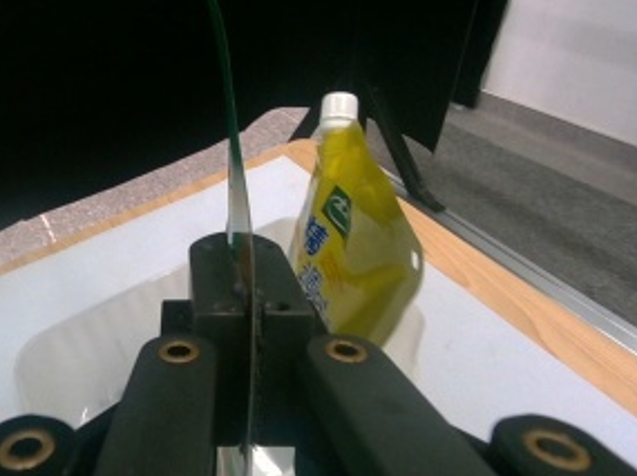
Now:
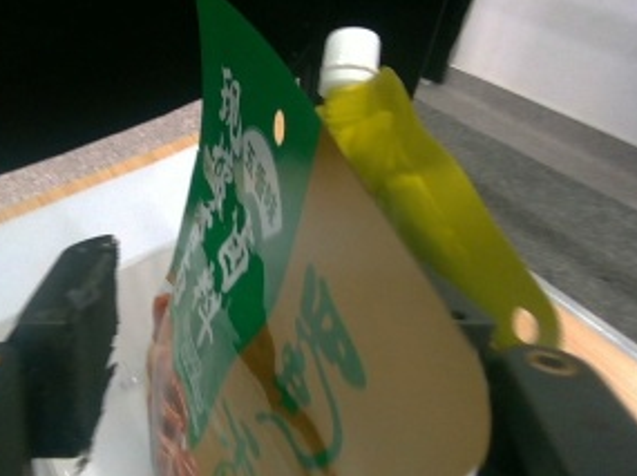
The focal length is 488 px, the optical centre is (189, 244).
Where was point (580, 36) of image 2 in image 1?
[609, 58]
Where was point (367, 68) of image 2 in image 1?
[349, 118]
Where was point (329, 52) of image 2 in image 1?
[325, 108]
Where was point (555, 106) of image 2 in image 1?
[590, 125]
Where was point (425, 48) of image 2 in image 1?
[451, 77]
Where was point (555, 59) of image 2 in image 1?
[586, 80]
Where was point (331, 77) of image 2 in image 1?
[326, 124]
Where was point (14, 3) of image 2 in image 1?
[73, 57]
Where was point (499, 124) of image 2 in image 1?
[534, 145]
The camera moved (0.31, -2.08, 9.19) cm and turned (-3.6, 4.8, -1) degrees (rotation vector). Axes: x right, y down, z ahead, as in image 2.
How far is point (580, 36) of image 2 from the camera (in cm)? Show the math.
Match in image 1: (609, 58)
Lens distortion: small
With the camera's turn undone = (609, 58) rotated by (3.6, -4.8, 1) degrees = (555, 42)
Disparity in x = 555 - 580 = -25 px
Pixels from centre = 555 - 189 = 366 px
Depth = (focal length * move right - pixels from centre * move ahead) / disparity = (488 * 0.31 - 366 * 9.19) / (-25) = (151.28 - 3363.54) / (-25) = -3212.26 / (-25) = 128.5 cm
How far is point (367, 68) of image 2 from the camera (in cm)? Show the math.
Match in image 1: (349, 118)
Lens distortion: small
With the camera's turn undone = (349, 118) rotated by (3.6, -4.8, 1) degrees = (310, 91)
Disparity in x = 310 - 367 = -57 px
Pixels from centre = 310 - 189 = 121 px
Depth = (focal length * move right - pixels from centre * move ahead) / disparity = (488 * 0.31 - 121 * 9.19) / (-57) = (151.28 - 1111.99) / (-57) = -960.71 / (-57) = 16.9 cm
